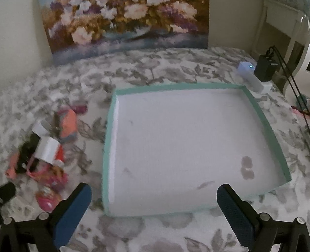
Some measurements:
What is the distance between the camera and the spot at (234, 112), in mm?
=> 284
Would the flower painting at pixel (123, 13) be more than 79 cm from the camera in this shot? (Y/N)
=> N
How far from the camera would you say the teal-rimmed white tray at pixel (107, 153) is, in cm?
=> 21.6
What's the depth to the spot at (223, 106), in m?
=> 0.297
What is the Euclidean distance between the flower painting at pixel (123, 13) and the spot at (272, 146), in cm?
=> 54.7
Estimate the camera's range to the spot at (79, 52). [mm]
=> 469
